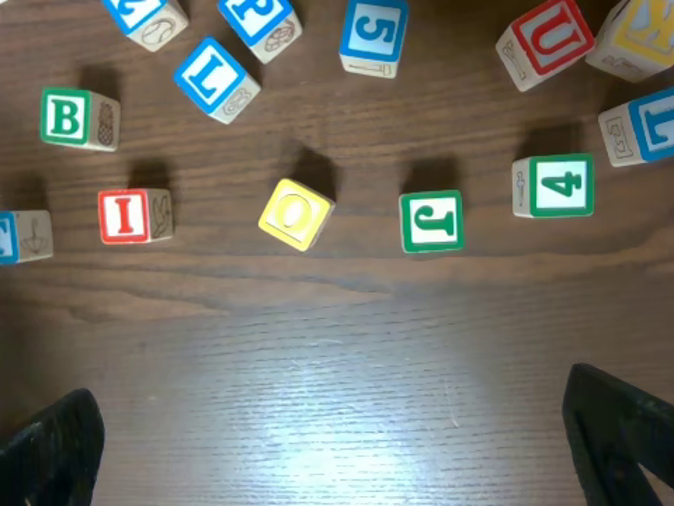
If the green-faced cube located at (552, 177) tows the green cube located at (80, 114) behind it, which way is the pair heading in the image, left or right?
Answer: Right
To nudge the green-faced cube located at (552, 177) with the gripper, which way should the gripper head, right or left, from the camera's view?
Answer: Right
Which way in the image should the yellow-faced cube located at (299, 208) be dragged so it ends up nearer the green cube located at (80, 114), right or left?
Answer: Left
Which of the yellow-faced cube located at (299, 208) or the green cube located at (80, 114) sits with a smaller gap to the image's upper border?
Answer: The green cube
